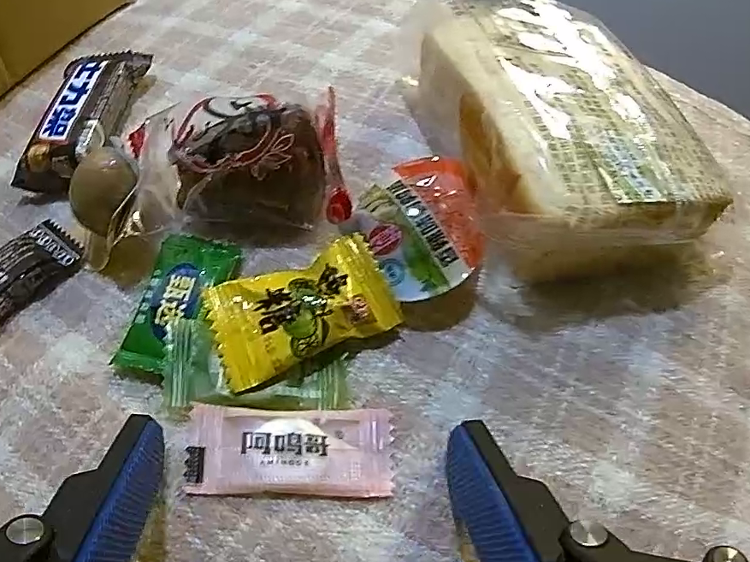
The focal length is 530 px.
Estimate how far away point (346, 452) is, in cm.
12.0
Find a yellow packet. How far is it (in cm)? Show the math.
Location: (270, 321)
Edge pixels: (215, 343), (384, 279)
Span in the image = sqrt((384 - 215)**2 + (343 - 279)**2) = 181 px
Real span ~ 4.5 cm
Depth = focal length * real span / span in the image = 530 * 4.5 / 181 = 13.2 cm
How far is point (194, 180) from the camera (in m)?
0.141
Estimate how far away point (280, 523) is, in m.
0.112
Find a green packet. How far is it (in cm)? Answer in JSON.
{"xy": [190, 263], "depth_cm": 14.8}
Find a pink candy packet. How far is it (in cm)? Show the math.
Location: (242, 448)
Edge pixels: (188, 448), (390, 455)
Span in the image = sqrt((390 - 188)**2 + (455 - 448)**2) = 202 px
Real span ~ 4.8 cm
Depth = focal length * real span / span in the image = 530 * 4.8 / 202 = 12.6 cm
